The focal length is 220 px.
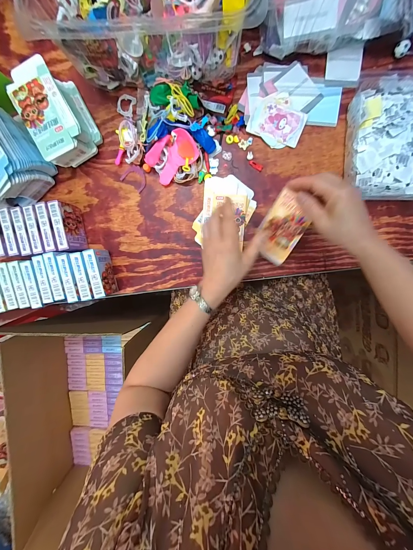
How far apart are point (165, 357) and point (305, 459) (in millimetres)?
212

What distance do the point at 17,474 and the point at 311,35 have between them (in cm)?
111.3

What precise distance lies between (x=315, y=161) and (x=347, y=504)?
496 millimetres

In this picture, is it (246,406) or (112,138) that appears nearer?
(246,406)

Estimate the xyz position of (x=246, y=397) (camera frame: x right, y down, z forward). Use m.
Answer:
(0.040, 0.123, 0.221)

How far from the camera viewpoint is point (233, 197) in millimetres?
435

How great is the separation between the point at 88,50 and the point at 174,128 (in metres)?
0.167

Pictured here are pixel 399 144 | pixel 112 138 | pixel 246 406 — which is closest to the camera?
pixel 246 406

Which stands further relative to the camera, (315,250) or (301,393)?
(315,250)

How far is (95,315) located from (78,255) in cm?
57.3

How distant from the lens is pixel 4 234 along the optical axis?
1.367 ft

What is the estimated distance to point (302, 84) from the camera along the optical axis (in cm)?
42.6

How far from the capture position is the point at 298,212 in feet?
1.186

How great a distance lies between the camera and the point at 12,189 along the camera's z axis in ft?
1.351

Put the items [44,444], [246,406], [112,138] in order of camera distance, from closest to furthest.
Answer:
[246,406] < [112,138] < [44,444]

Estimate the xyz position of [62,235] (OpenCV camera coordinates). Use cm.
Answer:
(-26.8, -7.4, 41.1)

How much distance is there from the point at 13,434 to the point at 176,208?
64.7 centimetres

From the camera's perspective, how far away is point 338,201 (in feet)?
0.961

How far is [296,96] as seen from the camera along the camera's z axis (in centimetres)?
42.3

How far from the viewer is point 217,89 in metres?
0.436

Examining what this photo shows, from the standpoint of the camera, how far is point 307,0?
1.088ft

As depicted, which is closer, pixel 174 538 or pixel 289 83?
pixel 174 538

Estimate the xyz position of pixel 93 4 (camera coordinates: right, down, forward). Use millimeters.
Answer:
(-187, -448, 364)
